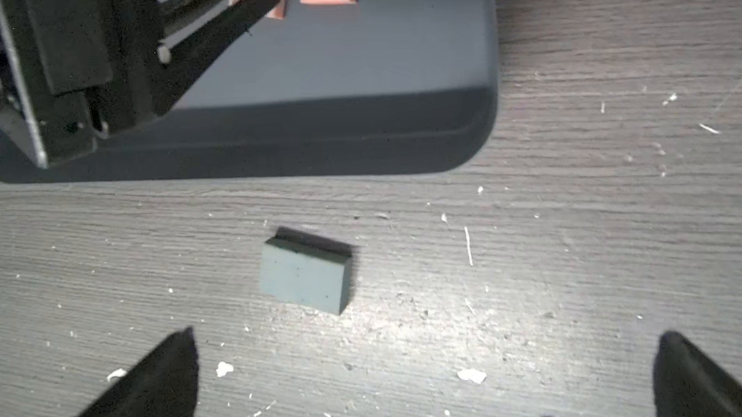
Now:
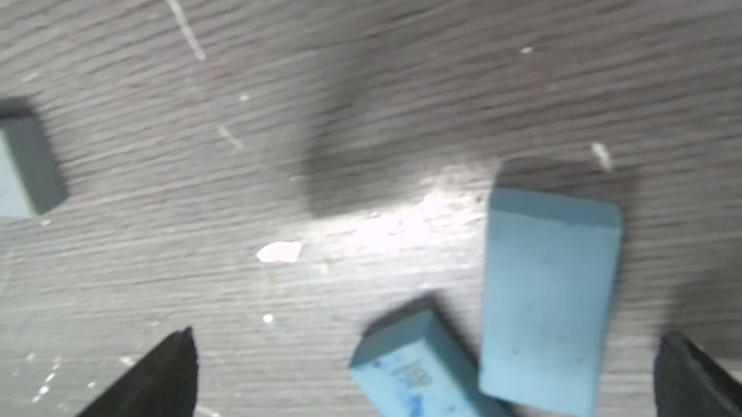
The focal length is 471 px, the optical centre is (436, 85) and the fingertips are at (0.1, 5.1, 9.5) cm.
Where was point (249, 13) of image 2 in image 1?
[507, 254]
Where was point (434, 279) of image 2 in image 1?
[561, 415]
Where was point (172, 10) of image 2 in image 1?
[465, 237]
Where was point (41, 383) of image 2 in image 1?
[246, 416]
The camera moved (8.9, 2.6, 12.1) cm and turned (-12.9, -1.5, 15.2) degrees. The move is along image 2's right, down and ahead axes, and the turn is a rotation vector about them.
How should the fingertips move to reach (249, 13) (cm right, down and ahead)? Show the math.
Match in image 1: (507, 254)
Lens distortion: small
Without the rotation = (507, 254) rotated by (12.9, 1.5, -15.2) degrees = (542, 119)
Disparity in x = 542 - 249 = 293 px
Pixels from centre = 542 - 436 = 106 px
Depth = (focal length * move right - pixels from centre * move ahead) / disparity = (471 * 8.9 - 106 * 12.1) / 293 = (4191.9 - 1282.6) / 293 = 2909.3 / 293 = 9.9 cm
Right of the camera = (x - centre x) * depth / focal length = (249 - 436) * 9.9 / 471 = -3.9 cm
Down from the camera = (y - centre y) * depth / focal length = (13 - 85) * 9.9 / 471 = -1.5 cm
From the fingertips = (right, down, depth) - fingertips = (-3.9, -1.5, 9.9) - (0.1, 5.1, 9.5) = (-4.0, -6.6, 0.4) cm
Would the fingertips close on that exact spot? no
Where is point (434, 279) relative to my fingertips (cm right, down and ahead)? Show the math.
Match in image 1: (561, 415)
Lens distortion: small
Without the rotation = (561, 415) rotated by (12.9, 1.5, -15.2) degrees = (621, 240)
Disparity in x = 621 - 434 = 187 px
Pixels from centre = 621 - 436 = 185 px
Depth = (focal length * move right - pixels from centre * move ahead) / disparity = (471 * 8.9 - 185 * 12.1) / 187 = (4191.9 - 2238.5) / 187 = 1953.4 / 187 = 10.4 cm
Right of the camera ~ 0.0 cm
Down from the camera ~ 4.0 cm
From the fingertips = (right, down, depth) - fingertips = (0.0, 4.0, 10.4) - (0.1, 5.1, 9.5) = (-0.1, -1.1, 0.9) cm
Would the fingertips close on that exact spot? maybe
